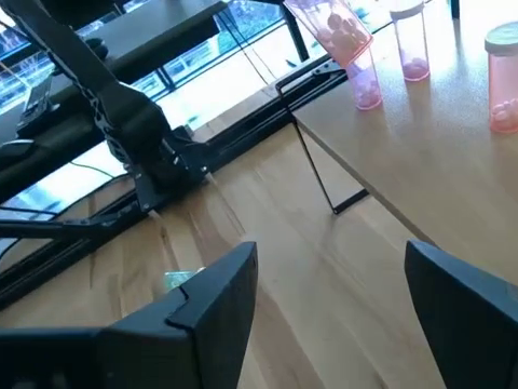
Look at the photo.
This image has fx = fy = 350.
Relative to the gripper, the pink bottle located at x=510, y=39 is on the right.
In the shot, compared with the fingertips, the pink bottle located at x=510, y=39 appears higher.
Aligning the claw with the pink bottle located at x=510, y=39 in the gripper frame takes 10.1 cm right and 6.8 cm up.
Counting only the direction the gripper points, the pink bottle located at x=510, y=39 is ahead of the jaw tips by 10.8 cm.
